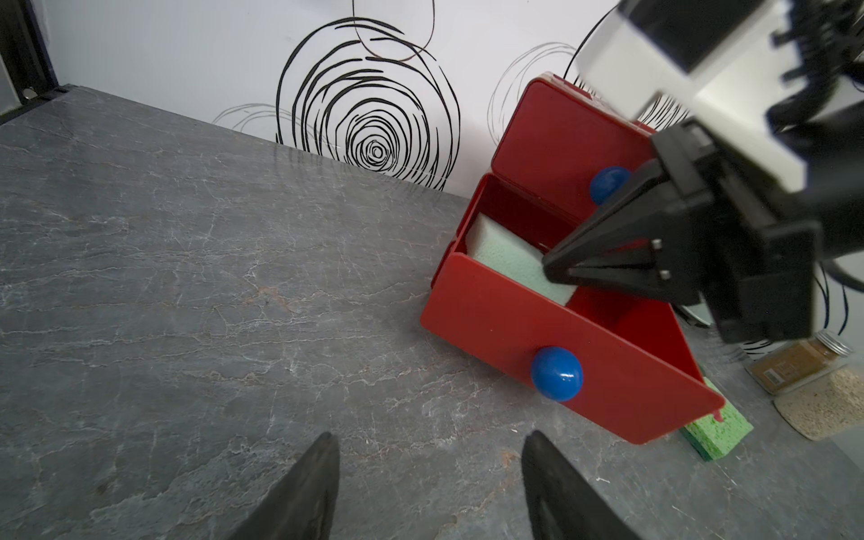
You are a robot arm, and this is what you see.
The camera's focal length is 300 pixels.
Input: Sideways, where's the round blue knob at (556, 368) compared to the fingertips? Tell me briefly.
Output: Roughly 76 mm to the right.
Input: how far left-right is the light green sponge at (496, 248) relative to the hand
Tell me briefly.
Output: That's 53 mm to the right.
Input: How much farther forward along the tool axis is the round blue knob at (556, 368) than the fingertips? Tell me briefly.
Output: About 75 mm, forward only.
Input: The light green sponge at (496, 248) — how far ahead of the fingertips along the approach axis? Tell me briefly.
Output: 158 mm from the fingertips.
